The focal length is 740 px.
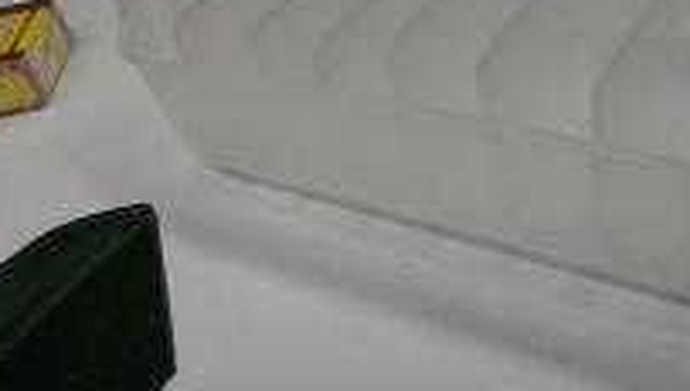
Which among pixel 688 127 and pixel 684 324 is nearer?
pixel 684 324

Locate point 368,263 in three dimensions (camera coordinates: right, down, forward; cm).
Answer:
(0.8, 2.0, 22.2)

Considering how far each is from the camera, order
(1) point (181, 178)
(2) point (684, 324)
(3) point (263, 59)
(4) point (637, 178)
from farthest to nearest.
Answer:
(1) point (181, 178) → (3) point (263, 59) → (2) point (684, 324) → (4) point (637, 178)

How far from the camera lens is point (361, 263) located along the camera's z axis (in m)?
0.22

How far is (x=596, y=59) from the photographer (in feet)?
0.86

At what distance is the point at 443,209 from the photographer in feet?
0.67

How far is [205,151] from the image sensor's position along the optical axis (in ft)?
0.85

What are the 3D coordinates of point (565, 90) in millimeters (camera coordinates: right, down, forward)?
(78, -37, 251)

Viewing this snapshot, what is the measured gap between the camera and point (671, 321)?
7.09 inches

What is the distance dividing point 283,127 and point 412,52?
0.04 meters

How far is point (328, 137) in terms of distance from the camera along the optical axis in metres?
0.21

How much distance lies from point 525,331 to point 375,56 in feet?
0.29

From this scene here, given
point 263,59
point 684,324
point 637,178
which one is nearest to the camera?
point 637,178

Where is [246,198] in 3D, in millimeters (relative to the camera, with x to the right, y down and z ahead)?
(-32, 1, 257)

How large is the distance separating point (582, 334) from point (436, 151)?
6.1 cm

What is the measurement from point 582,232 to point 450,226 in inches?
1.73

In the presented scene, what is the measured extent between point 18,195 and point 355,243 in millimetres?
135

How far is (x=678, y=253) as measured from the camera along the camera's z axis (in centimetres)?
16.3

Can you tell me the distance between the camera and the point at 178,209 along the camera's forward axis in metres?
0.26

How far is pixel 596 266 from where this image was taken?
18.4cm

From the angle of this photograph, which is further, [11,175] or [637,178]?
[11,175]

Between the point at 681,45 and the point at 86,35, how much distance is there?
27.4 cm

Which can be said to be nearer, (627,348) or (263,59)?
(627,348)
